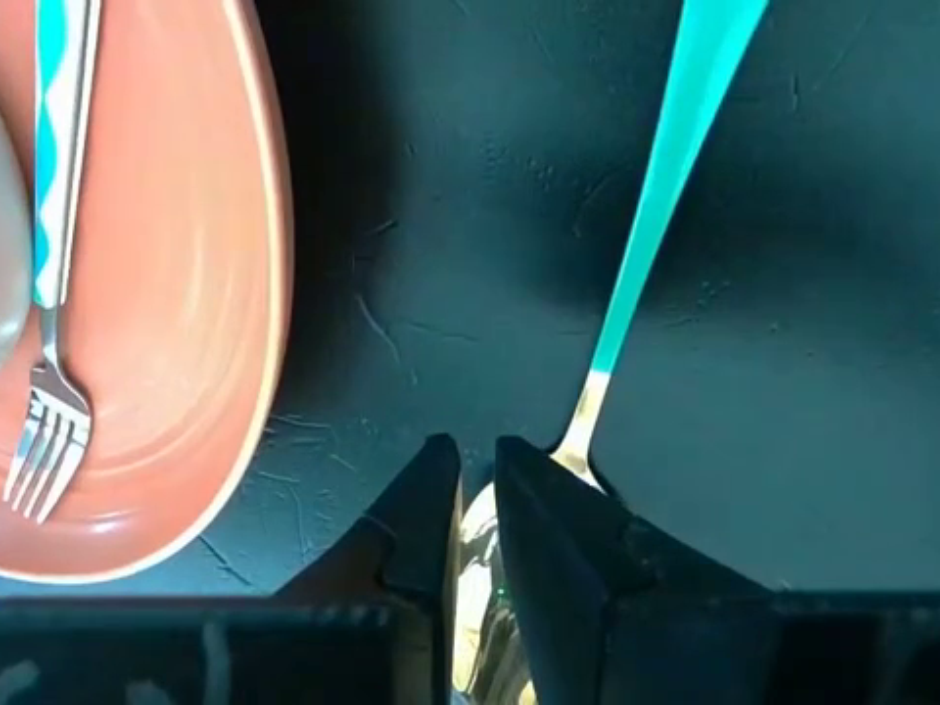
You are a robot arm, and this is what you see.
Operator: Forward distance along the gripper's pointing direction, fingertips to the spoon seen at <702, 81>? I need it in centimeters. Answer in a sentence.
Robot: Projected onto the approach axis, the distance from the fingertips to the spoon seen at <702, 81> comes to 2.1 centimeters.
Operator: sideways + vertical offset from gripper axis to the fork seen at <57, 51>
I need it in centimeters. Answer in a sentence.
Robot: Aligning the claw with the fork seen at <57, 51> in the gripper frame takes 9.1 centimeters to the left and 7.2 centimeters up.
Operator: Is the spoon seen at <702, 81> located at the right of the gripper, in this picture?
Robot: yes
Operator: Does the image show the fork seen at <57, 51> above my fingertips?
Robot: Yes.
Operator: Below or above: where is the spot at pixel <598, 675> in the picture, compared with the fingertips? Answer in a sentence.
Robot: The spot at pixel <598, 675> appears below the fingertips in the picture.
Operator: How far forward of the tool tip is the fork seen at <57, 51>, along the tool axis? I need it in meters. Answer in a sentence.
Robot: The approach depth from the fingertips to the fork seen at <57, 51> is about 0.056 meters.
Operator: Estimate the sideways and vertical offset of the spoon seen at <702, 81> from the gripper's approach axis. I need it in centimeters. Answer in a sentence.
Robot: In the tool frame, pointing the fingers straight at the spoon seen at <702, 81> calls for a shift of 3.8 centimeters to the right and 6.3 centimeters up.
